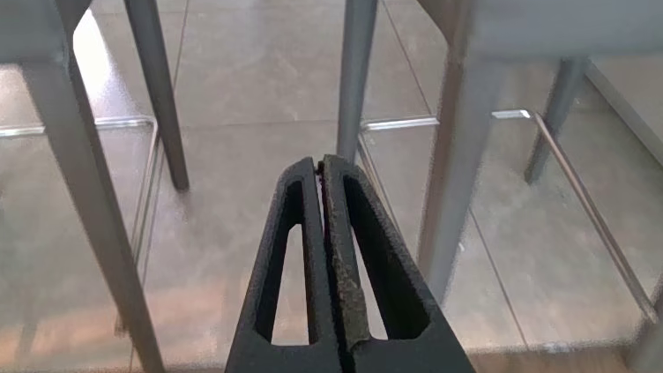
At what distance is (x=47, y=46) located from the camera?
1.498ft

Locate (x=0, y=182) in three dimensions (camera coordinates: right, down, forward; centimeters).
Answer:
(-69.3, -0.8, 111.6)

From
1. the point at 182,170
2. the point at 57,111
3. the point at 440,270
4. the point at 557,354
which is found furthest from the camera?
the point at 182,170

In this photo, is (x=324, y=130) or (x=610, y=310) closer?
(x=610, y=310)

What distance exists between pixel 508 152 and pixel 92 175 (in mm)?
935

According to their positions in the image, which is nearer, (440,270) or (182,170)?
(440,270)

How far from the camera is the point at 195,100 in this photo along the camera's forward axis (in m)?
1.37

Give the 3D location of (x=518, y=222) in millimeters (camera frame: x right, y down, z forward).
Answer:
(348, 68, 1103)

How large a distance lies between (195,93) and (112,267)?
0.82m

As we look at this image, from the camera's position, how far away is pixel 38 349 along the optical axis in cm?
84.6

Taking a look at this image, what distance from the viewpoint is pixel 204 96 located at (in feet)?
4.55

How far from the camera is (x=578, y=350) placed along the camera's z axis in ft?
2.97

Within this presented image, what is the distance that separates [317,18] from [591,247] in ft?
3.38

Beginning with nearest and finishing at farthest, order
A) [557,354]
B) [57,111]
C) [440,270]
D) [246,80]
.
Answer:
1. [57,111]
2. [440,270]
3. [557,354]
4. [246,80]

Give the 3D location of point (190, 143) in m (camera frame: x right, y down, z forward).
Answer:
(-0.319, -0.097, 1.249)

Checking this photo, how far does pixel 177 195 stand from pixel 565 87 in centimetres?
74.8

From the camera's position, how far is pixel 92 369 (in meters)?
0.83

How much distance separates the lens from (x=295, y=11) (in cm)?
175.3

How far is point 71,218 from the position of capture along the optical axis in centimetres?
105.4

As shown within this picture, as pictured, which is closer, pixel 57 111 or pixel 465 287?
pixel 57 111

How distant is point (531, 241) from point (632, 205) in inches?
9.37

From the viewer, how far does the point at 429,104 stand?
140.7 cm

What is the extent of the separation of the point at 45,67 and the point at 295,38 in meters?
1.20
